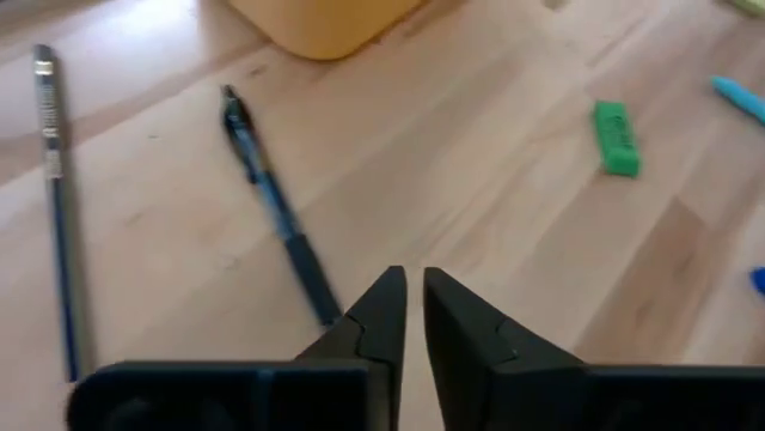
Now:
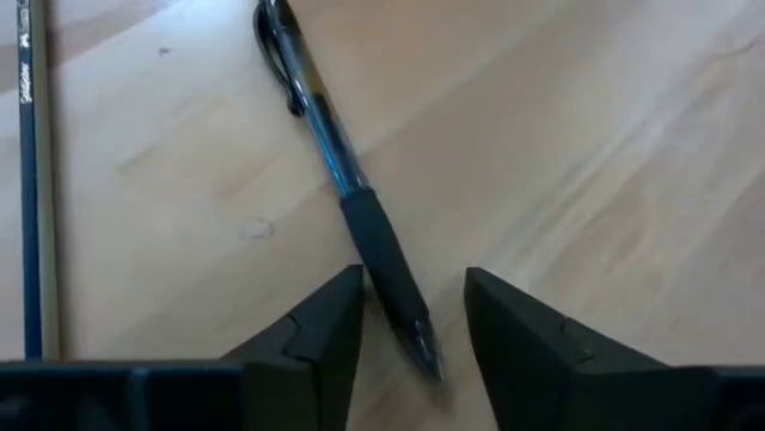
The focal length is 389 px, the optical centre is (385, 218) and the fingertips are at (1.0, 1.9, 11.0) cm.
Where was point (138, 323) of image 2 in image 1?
[145, 335]
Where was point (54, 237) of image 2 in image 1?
[79, 275]
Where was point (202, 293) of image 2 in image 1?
[190, 309]
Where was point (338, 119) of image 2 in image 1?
[282, 186]
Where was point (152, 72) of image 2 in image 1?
[144, 152]
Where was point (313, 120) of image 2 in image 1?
[265, 189]
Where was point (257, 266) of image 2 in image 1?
[227, 288]
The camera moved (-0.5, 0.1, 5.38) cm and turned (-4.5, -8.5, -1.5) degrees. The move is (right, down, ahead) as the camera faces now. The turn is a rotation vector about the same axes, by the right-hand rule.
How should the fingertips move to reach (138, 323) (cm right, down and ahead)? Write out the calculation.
In image 1: (145, 335)
Lens distortion: small
With the camera's turn undone = (145, 335) rotated by (4.5, 8.5, 1.5) degrees = (220, 290)
Parallax in x = 220 - 138 = 82 px
Pixels from centre = 220 - 385 = -165 px
Depth = (focal length * move right - pixels from centre * move ahead) / parallax = (389 * (-0.5) - (-165) * 5.38) / 82 = (-194.5 - (-887.7)) / 82 = 693.2 / 82 = 8.5 cm
Right of the camera = (x - centre x) * depth / focal length = (138 - 385) * 8.5 / 389 = -5.4 cm
Down from the camera = (y - centre y) * depth / focal length = (323 - 218) * 8.5 / 389 = 2.3 cm
Offset = (right, down, depth) - fingertips = (-5.4, 2.3, 8.5) - (1.0, 1.9, 11.0) = (-6.4, 0.4, -2.5) cm
Between the fingers? no
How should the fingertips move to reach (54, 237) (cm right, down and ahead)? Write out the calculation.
In image 1: (79, 275)
Lens distortion: small
With the camera's turn undone = (79, 275) rotated by (4.5, 8.5, 1.5) degrees = (164, 234)
Parallax in x = 164 - 54 = 110 px
Pixels from centre = 164 - 385 = -221 px
Depth = (focal length * move right - pixels from centre * move ahead) / parallax = (389 * (-0.5) - (-221) * 5.38) / 110 = (-194.5 - (-1188.98)) / 110 = 994.48 / 110 = 9.0 cm
Right of the camera = (x - centre x) * depth / focal length = (54 - 385) * 9.0 / 389 = -7.7 cm
Down from the camera = (y - centre y) * depth / focal length = (237 - 218) * 9.0 / 389 = 0.4 cm
Offset = (right, down, depth) - fingertips = (-7.7, 0.4, 9.0) - (1.0, 1.9, 11.0) = (-8.7, -1.5, -2.0) cm
Between the fingers? no
